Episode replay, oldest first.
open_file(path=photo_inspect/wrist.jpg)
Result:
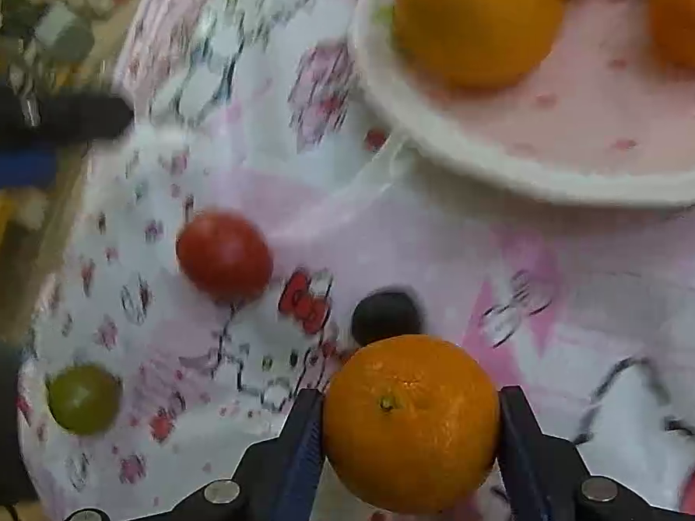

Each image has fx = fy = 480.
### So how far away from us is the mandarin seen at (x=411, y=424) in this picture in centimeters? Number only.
10.1

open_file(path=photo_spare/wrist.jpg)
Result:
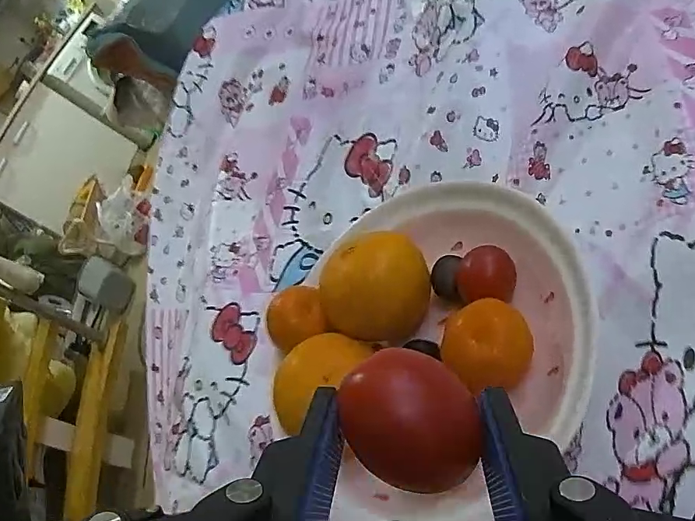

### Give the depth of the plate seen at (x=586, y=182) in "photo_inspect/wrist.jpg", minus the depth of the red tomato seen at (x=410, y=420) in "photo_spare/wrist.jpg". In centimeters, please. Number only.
2.0

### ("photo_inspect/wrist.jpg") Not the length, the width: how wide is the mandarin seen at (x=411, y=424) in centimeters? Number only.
4.1

